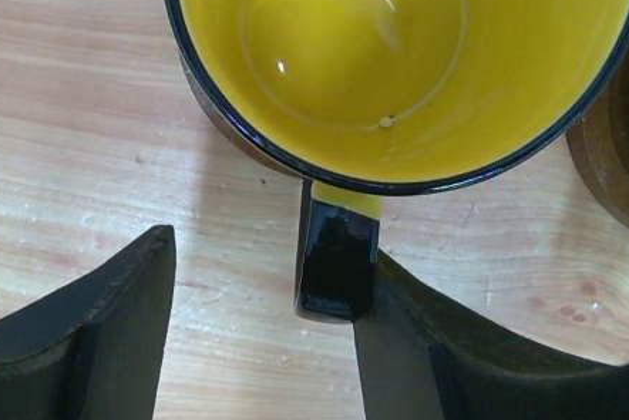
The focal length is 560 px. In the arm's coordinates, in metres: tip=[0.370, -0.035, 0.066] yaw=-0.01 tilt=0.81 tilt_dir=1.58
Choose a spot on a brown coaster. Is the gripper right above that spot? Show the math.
Brown coaster: pixel (605, 147)
Where the gripper would land: (265, 220)
Error right in the image ≈ 0.114 m
Error up in the image ≈ 0.029 m
Image right, in the arm's axes = (cos(yaw), sin(yaw)) = (cos(-0.01), sin(-0.01)) = (1.000, -0.010)
Image up, in the arm's axes = (-sin(yaw), cos(yaw)) = (0.010, 1.000)
Move = error right × image right + error up × image up = 0.114 × (1.000, -0.010) + 0.029 × (0.010, 1.000) = (0.114, 0.028) m
Goal = tip + move = (0.370, -0.035) + (0.114, 0.028) = (0.484, -0.007) m
Length of the move = √(0.114² + 0.028²) = 0.117 m
Lined up (within 0.02 m)? 0.117 ≥ 0.02, so no
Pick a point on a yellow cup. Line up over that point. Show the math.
Yellow cup: pixel (403, 7)
Where the gripper would land: (265, 220)
Error right in the image ≈ 0.043 m
Error up in the image ≈ 0.072 m
Image right, in the arm's axes = (cos(yaw), sin(yaw)) = (cos(-0.01), sin(-0.01)) = (1.000, -0.010)
Image up, in the arm's axes = (-sin(yaw), cos(yaw)) = (0.010, 1.000)
Move = error right × image right + error up × image up = 0.043 × (1.000, -0.010) + 0.072 × (0.010, 1.000) = (0.044, 0.072) m
Goal = tip + move = (0.370, -0.035) + (0.044, 0.072) = (0.414, 0.037) m
Length of the move = √(0.044² + 0.072²) = 0.084 m
Lined up before moving (within 0.02 m)? 0.084 ≥ 0.02, so no
